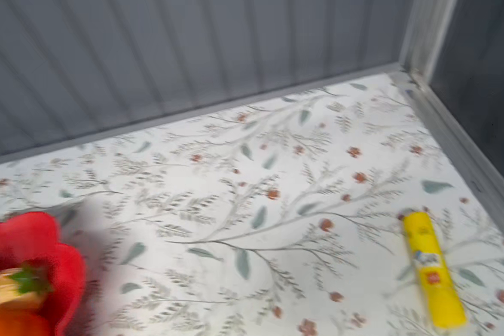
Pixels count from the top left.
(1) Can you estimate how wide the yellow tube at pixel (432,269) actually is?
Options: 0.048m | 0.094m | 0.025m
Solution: 0.025m
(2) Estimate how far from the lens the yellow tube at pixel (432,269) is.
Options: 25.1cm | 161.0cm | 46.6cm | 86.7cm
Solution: 25.1cm
